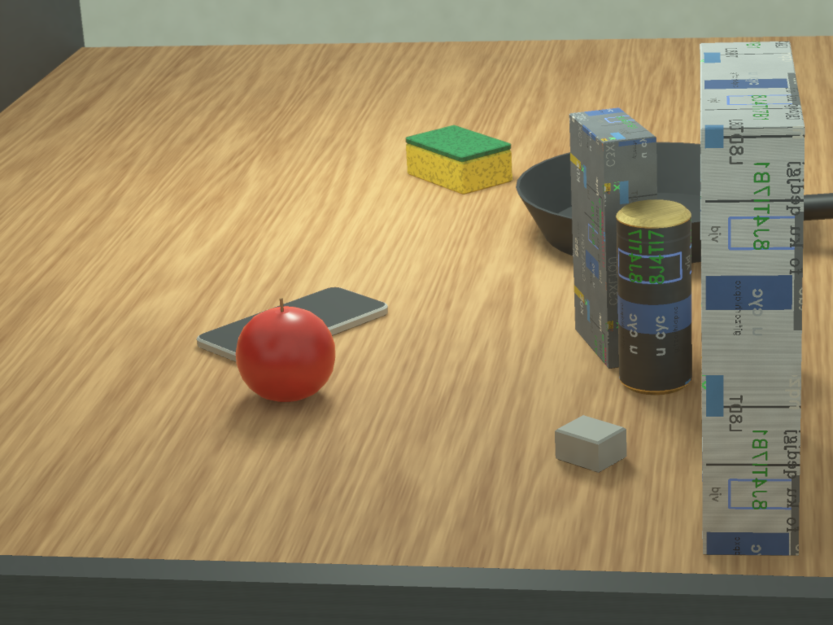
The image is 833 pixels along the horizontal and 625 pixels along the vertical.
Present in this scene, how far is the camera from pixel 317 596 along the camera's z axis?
0.978m

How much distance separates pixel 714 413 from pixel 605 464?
16.6 centimetres

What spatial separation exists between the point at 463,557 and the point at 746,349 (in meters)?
0.220

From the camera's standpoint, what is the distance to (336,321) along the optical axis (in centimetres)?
164.6

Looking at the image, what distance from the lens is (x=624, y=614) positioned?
95.6cm

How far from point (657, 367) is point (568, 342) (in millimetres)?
130

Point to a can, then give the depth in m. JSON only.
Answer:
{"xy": [654, 296], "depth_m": 1.464}

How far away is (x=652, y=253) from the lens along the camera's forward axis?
1.452 metres

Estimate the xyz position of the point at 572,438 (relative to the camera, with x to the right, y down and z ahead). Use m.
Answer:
(0.105, 0.084, 1.385)

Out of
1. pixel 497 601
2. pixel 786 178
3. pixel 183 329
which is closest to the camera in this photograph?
pixel 497 601

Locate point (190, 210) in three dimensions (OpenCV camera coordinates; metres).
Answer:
(-0.214, -0.097, 1.960)

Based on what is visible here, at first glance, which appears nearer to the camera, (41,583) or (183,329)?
(41,583)

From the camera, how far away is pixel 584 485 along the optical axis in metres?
1.364

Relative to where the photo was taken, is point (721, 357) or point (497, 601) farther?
point (721, 357)

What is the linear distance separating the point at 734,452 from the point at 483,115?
1.025 meters

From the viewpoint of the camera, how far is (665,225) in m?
1.446

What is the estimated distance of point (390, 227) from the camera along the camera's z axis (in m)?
1.881

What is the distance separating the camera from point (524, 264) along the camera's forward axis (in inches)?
69.63

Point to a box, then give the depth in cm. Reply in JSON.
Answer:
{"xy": [598, 198], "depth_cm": 151.2}
